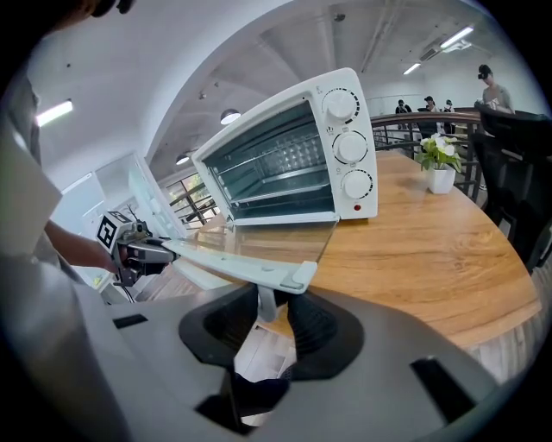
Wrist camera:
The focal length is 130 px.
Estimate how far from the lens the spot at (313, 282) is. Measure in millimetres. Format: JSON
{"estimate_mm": 185}
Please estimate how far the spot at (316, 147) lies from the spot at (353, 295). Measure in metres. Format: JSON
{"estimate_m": 0.430}
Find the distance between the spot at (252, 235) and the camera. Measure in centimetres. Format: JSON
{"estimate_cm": 36.8}
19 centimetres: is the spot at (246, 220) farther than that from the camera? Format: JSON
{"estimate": true}
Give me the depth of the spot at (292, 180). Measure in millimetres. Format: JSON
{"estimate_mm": 429}
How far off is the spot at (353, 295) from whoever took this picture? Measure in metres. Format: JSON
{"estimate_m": 0.145}
